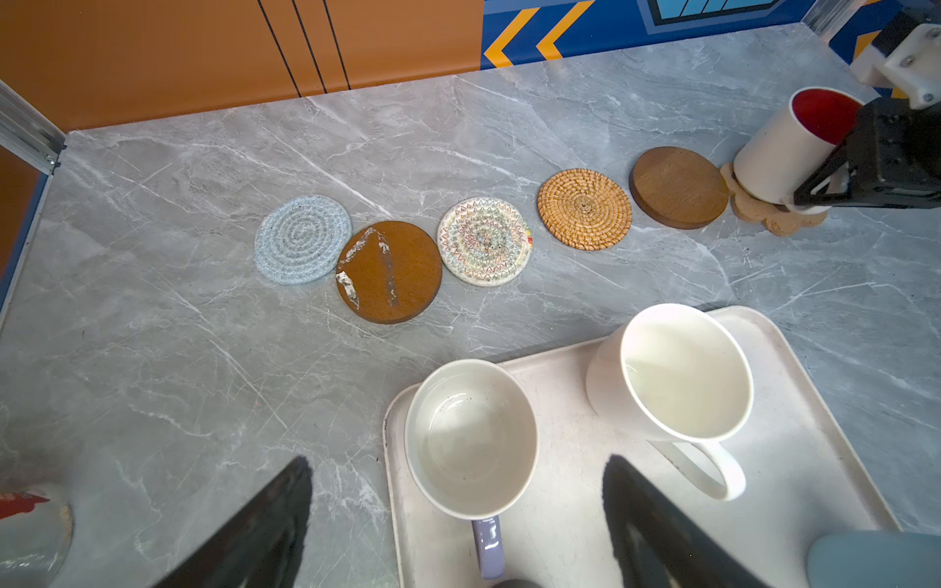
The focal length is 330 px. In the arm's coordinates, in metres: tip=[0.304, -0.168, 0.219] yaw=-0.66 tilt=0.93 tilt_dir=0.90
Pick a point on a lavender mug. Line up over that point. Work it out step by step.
Lavender mug: pixel (471, 432)
Where the gripper would land: (450, 470)
Error right in the image ≈ 0.018 m
Error up in the image ≈ 0.028 m
Image right, in the arm's axes = (cos(yaw), sin(yaw)) = (cos(-0.66), sin(-0.66)) = (0.790, -0.613)
Image up, in the arm's axes = (-sin(yaw), cos(yaw)) = (0.613, 0.790)
Move = error right * image right + error up * image up = 0.018 * (0.790, -0.613) + 0.028 * (0.613, 0.790) = (0.031, 0.011) m
New position = tip + move = (0.304, -0.168) + (0.031, 0.011) = (0.335, -0.157) m
Distance to move = sqrt(0.031^2 + 0.011^2) = 0.033 m
Lined up already (within 0.02 m)? 0.033 >= 0.02, so no
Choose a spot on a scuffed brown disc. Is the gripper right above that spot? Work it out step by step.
Scuffed brown disc: pixel (390, 272)
Where the gripper would land: (450, 470)
Error right in the image ≈ -0.064 m
Error up in the image ≈ 0.171 m
Image right, in the arm's axes = (cos(yaw), sin(yaw)) = (cos(-0.66), sin(-0.66)) = (0.790, -0.613)
Image up, in the arm's axes = (-sin(yaw), cos(yaw)) = (0.613, 0.790)
Move = error right * image right + error up * image up = -0.064 * (0.790, -0.613) + 0.171 * (0.613, 0.790) = (0.054, 0.174) m
New position = tip + move = (0.304, -0.168) + (0.054, 0.174) = (0.358, 0.006) m
Distance to move = sqrt(0.054^2 + 0.174^2) = 0.182 m
Lined up (within 0.02 m)? 0.182 >= 0.02, so no
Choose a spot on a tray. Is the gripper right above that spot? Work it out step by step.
Tray: pixel (794, 458)
Where the gripper would land: (450, 470)
Error right in the image ≈ 0.294 m
Error up in the image ≈ 0.006 m
Image right, in the arm's axes = (cos(yaw), sin(yaw)) = (cos(-0.66), sin(-0.66)) = (0.790, -0.613)
Image up, in the arm's axes = (-sin(yaw), cos(yaw)) = (0.613, 0.790)
Move = error right * image right + error up * image up = 0.294 * (0.790, -0.613) + 0.006 * (0.613, 0.790) = (0.236, -0.175) m
New position = tip + move = (0.304, -0.168) + (0.236, -0.175) = (0.540, -0.343) m
Distance to move = sqrt(0.236^2 + (-0.175)^2) = 0.294 m
Lined up (within 0.02 m)? 0.294 >= 0.02, so no
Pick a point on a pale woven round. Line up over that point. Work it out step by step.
Pale woven round: pixel (303, 239)
Where the gripper would land: (450, 470)
Error right in the image ≈ -0.163 m
Error up in the image ≈ 0.212 m
Image right, in the arm's axes = (cos(yaw), sin(yaw)) = (cos(-0.66), sin(-0.66)) = (0.790, -0.613)
Image up, in the arm's axes = (-sin(yaw), cos(yaw)) = (0.613, 0.790)
Move = error right * image right + error up * image up = -0.163 * (0.790, -0.613) + 0.212 * (0.613, 0.790) = (0.001, 0.267) m
New position = tip + move = (0.304, -0.168) + (0.001, 0.267) = (0.305, 0.099) m
Distance to move = sqrt(0.001^2 + 0.267^2) = 0.267 m
Lined up already (within 0.02 m)? 0.267 >= 0.02, so no
